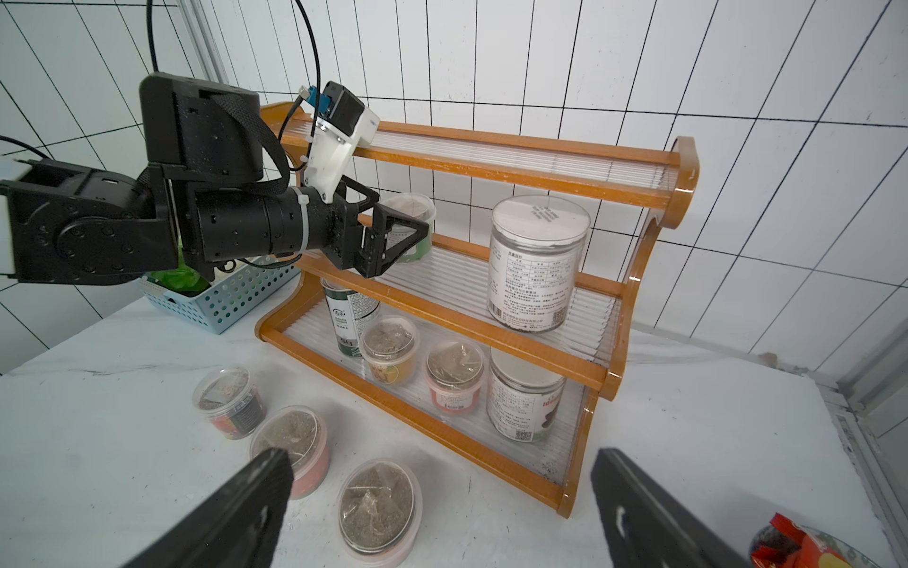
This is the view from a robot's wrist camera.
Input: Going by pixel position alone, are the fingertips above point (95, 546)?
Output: yes
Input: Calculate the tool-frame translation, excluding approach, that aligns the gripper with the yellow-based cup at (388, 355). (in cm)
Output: 7.1 cm left, 17.0 cm down
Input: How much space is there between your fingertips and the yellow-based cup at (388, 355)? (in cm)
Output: 32.2 cm
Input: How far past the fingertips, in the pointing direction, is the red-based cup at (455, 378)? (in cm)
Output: 22.3 cm
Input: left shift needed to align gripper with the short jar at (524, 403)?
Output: no
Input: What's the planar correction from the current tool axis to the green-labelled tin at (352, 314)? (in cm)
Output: 12.5 cm left, 14.0 cm down
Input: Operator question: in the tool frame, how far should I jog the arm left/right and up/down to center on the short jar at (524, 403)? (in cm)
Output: 8.5 cm right, 16.5 cm down
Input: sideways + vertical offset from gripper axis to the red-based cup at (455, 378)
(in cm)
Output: 1.4 cm right, 17.0 cm down
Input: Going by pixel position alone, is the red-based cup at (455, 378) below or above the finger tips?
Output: above
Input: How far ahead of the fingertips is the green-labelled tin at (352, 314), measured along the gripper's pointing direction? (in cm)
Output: 30.8 cm
